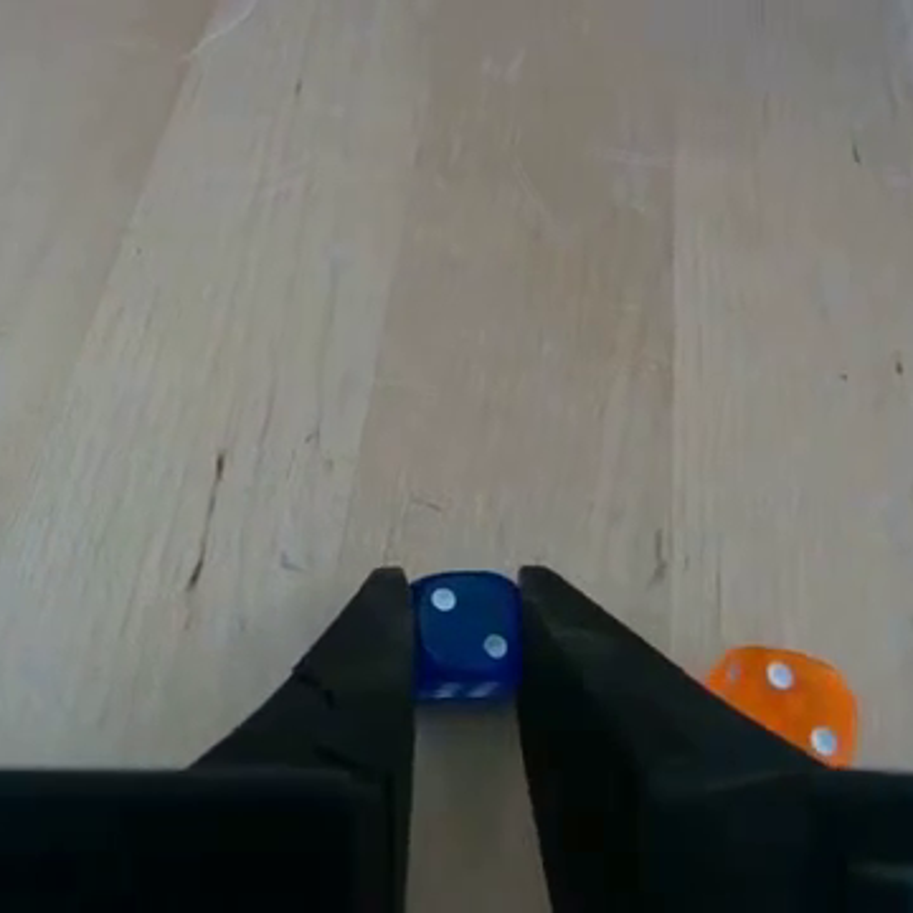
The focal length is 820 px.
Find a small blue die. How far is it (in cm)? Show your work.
Pixel: (465, 632)
Edges: (466, 571), (466, 701)
Apparent size = 701 − 571 = 130 px
True size ≈ 1.6 cm
Depth = focal length × true size / apparent size = 820 × 1.6 / 130 = 10.1 cm
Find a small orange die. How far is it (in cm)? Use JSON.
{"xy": [787, 703], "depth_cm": 10.2}
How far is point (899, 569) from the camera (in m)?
0.12
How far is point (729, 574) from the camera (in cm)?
12.1
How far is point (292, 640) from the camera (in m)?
0.12
